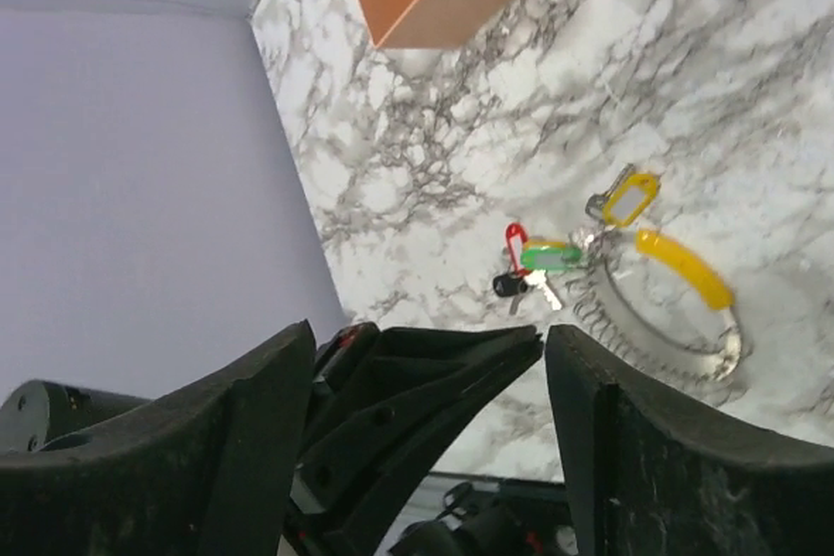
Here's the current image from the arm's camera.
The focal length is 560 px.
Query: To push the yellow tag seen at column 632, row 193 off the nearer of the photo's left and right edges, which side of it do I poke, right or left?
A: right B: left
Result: B: left
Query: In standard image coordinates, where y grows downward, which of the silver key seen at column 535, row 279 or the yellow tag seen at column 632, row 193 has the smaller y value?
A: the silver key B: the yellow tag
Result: B: the yellow tag
